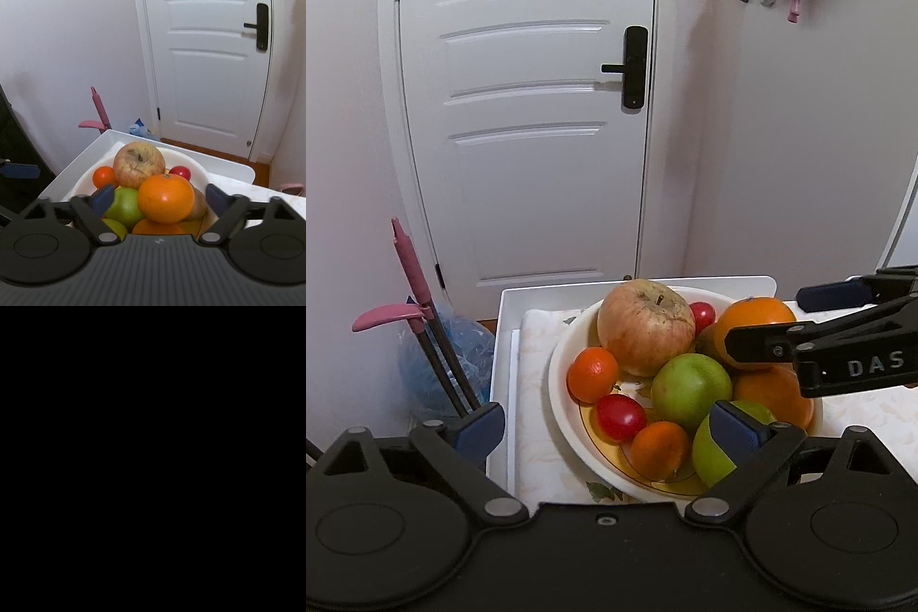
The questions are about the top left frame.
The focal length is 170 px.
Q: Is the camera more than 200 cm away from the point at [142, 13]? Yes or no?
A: No.
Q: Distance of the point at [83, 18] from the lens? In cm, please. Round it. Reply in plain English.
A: Measured from the camera, the point at [83, 18] is 60 cm away.
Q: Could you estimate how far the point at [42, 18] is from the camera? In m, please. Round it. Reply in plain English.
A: The point at [42, 18] sits 0.43 m from the camera.
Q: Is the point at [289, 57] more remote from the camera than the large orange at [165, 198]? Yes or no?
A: Yes.
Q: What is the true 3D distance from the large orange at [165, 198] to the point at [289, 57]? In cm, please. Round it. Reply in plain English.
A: Measured in 3D, the distance from the large orange at [165, 198] to the point at [289, 57] is 103 cm.
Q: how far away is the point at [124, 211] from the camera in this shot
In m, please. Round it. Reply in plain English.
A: The point at [124, 211] has a depth from the camera of 0.18 m.
